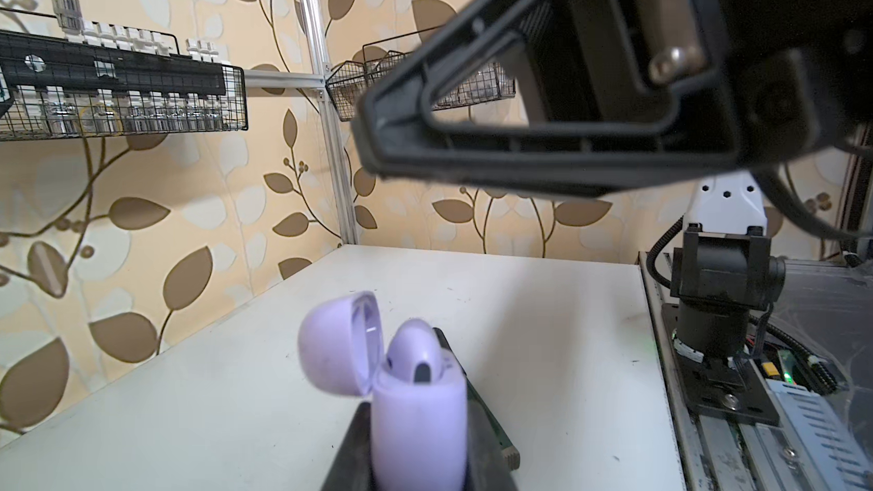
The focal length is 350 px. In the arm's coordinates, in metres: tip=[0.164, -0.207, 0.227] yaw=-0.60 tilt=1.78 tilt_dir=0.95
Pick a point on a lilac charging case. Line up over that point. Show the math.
Lilac charging case: at (419, 426)
Going straight down, the gripper lands at: (417, 425)
Error right in the image ≈ 0.003 m
Error up in the image ≈ -0.024 m
Image right, in the arm's axes = (cos(yaw), sin(yaw)) = (cos(-0.60), sin(-0.60)) = (0.825, -0.565)
Image up, in the arm's axes = (-sin(yaw), cos(yaw)) = (0.565, 0.825)
Move = error right * image right + error up * image up = 0.003 * (0.825, -0.565) + (-0.024) * (0.565, 0.825) = (-0.011, -0.021) m
Target = tip + move = (0.164, -0.207) + (-0.011, -0.021) = (0.153, -0.228) m
Distance to move = sqrt((-0.011)^2 + (-0.021)^2) = 0.024 m
Lined up to begin with (within 0.02 m)? 0.024 >= 0.02, so no
